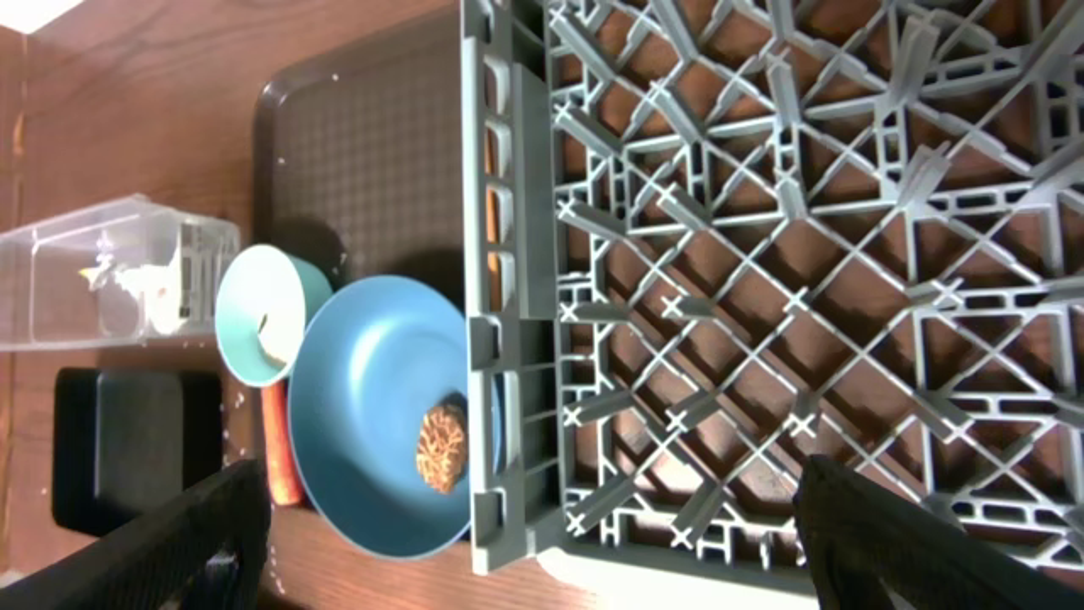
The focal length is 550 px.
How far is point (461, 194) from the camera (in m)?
0.426
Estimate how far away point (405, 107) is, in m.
0.457
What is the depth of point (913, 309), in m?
0.273
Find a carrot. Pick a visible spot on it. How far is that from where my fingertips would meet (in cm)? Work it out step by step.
Where the fingertips would meet: at (535, 504), depth ≈ 9.5 cm
Carrot: at (283, 483), depth ≈ 47.7 cm
Forward = object depth - fingertip depth = 47.7 - 9.5 = 38.2 cm
Right of the fingertips ≈ -22.1 cm
Down from the fingertips ≈ 12.4 cm
Straight-line distance = √(forward² + right² + down²) = √(38.2² + (-22.1)² + 12.4²) = 45.8 cm
